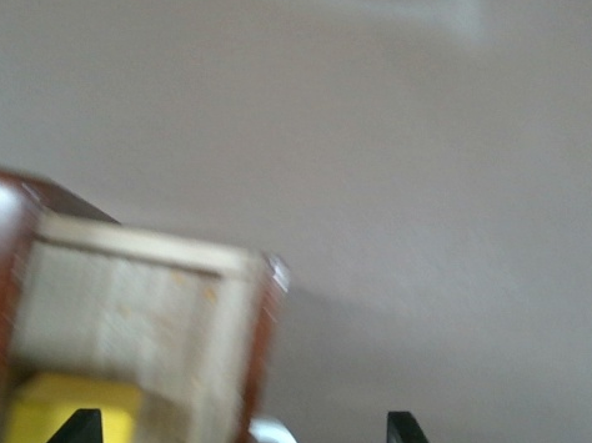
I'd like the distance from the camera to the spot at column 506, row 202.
That's 43.5 centimeters.
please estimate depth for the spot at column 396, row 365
40.2 centimeters from the camera.
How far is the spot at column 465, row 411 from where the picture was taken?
The camera is 41.1 centimeters from the spot at column 465, row 411.
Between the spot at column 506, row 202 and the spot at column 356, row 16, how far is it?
Roughly 20.6 centimeters in a straight line.
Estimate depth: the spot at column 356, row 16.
Approximately 42.0 centimeters.
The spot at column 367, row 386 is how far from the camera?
About 39.6 centimeters from the camera.
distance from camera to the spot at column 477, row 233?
Maybe 42.7 centimeters.
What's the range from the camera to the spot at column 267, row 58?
It's about 40.1 centimeters away.
